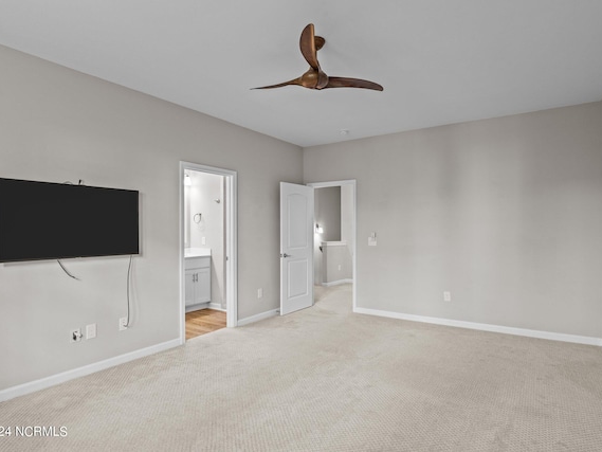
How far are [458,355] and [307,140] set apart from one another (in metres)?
3.62

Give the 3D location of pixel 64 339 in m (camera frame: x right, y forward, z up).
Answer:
(-1.99, 3.19, -0.95)

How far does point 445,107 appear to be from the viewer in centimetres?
418

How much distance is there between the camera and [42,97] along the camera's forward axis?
10.2 feet

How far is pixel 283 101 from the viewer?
4.03 metres

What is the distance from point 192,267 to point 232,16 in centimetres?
406

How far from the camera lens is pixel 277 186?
18.5 feet

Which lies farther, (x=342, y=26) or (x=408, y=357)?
(x=408, y=357)

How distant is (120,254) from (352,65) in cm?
272

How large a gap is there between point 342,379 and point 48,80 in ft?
11.5

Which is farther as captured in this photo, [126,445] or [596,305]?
[596,305]

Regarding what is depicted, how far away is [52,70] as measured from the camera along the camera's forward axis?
315cm

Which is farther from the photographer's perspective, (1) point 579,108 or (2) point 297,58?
(1) point 579,108

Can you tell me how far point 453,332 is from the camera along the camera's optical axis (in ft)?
14.8

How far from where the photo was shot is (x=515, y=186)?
4387mm

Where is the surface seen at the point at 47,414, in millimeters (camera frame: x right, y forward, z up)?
(-1773, 2654, -1317)

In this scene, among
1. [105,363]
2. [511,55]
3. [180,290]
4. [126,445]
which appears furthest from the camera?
[180,290]

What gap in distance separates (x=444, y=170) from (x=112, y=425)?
4.45m

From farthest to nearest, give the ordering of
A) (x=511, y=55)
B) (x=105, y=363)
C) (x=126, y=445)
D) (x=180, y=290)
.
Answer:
1. (x=180, y=290)
2. (x=105, y=363)
3. (x=511, y=55)
4. (x=126, y=445)

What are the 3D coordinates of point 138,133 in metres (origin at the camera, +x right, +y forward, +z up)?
(-1.63, 3.77, 0.92)

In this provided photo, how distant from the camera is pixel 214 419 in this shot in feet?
8.35

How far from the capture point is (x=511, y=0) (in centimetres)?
223

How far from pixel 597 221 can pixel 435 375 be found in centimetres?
254
